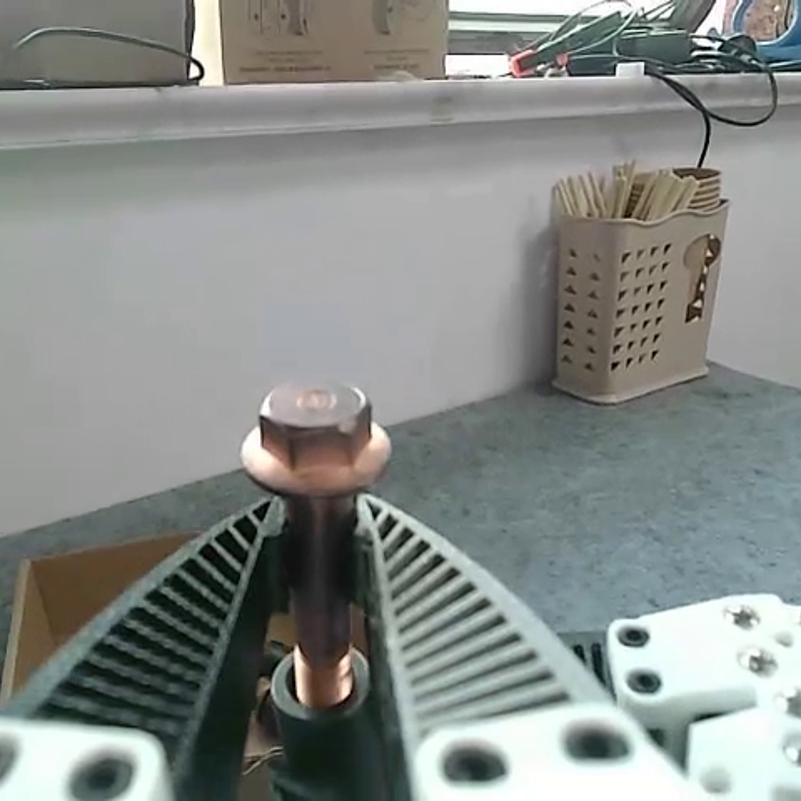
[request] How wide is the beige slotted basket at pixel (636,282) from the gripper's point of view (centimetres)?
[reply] Maybe 13.4 cm.
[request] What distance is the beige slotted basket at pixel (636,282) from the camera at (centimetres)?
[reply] The beige slotted basket at pixel (636,282) sits about 59.1 cm away.
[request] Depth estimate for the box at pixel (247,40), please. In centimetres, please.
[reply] I'd estimate 49.0 cm.
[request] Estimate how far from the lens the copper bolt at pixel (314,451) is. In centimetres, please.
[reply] Maybe 10.4 cm.
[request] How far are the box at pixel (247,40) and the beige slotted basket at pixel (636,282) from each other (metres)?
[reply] I get 0.341 m.
